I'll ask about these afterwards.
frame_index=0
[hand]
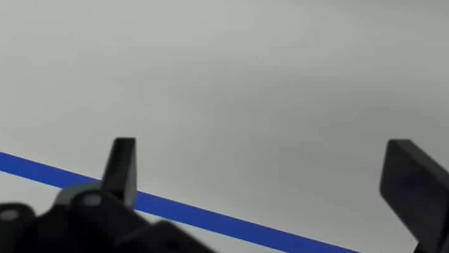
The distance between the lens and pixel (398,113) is 41.6cm.
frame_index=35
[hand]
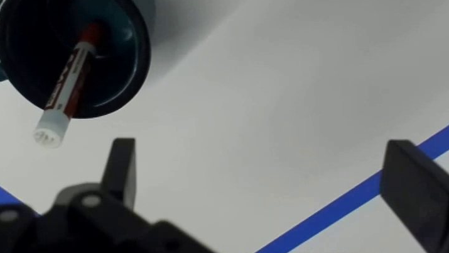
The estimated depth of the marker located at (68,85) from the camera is 29.2cm.
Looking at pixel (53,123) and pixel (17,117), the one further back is pixel (17,117).
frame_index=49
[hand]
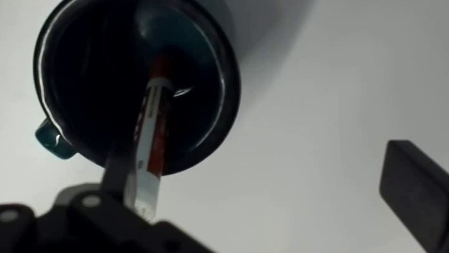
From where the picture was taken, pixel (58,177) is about 35.6cm away.
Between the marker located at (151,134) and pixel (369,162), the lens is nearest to the marker located at (151,134).
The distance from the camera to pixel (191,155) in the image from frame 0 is 45.1cm.
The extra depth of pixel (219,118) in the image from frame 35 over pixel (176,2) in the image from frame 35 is 5.8cm.
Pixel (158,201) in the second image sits 46.8cm from the camera.
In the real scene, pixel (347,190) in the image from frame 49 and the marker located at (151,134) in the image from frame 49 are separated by 18.0cm, point to point.
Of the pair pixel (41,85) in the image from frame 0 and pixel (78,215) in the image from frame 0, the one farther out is pixel (41,85) in the image from frame 0.
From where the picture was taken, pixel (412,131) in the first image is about 42.2cm away.
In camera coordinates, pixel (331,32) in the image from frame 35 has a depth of 38.5cm.
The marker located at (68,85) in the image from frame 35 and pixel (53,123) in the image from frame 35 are 3.4cm apart.
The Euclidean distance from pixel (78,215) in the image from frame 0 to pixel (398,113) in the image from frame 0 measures 36.0cm.
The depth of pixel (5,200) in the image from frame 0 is 49.4cm.
